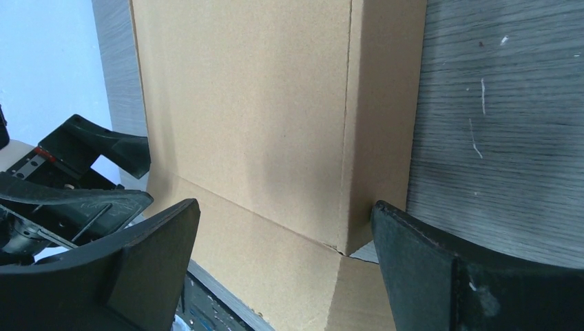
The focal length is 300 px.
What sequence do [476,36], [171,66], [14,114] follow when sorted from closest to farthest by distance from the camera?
[476,36], [171,66], [14,114]

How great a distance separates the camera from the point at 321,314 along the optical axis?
14.8 cm

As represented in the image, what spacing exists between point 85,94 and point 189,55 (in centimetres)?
63.6

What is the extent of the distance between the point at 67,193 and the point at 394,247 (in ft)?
0.89

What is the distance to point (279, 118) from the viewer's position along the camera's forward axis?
0.510ft

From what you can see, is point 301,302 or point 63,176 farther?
point 63,176

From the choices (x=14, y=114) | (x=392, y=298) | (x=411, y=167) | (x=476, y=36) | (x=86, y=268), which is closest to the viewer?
(x=86, y=268)

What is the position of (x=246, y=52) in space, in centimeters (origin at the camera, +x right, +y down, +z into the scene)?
(-2.4, -6.5, 16.7)

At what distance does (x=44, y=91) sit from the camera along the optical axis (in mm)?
644

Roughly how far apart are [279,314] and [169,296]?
0.249ft

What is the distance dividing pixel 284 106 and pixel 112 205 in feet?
0.66

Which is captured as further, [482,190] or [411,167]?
[411,167]

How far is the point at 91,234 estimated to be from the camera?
277 millimetres

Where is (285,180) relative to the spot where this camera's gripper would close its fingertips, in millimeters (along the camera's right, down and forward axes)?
(1, -12, 11)

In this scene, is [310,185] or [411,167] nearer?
[310,185]

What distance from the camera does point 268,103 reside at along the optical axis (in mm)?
160

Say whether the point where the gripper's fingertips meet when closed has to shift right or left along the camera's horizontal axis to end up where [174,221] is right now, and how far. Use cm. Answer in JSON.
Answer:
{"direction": "left", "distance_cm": 4.3}

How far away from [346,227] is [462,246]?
57mm

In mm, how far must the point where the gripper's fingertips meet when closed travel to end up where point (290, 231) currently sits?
23

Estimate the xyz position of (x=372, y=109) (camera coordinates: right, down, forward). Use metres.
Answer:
(0.037, -0.027, 0.132)

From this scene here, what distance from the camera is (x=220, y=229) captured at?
0.22 m

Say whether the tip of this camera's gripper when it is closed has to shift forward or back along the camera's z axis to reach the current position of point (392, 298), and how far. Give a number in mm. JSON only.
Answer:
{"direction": "back", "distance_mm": 31}

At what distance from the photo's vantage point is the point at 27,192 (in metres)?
0.24

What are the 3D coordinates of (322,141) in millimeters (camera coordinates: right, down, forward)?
(16, -13, 137)

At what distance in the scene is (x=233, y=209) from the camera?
8.06 inches

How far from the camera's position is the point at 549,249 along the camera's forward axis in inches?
5.30

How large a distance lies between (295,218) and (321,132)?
0.05 meters
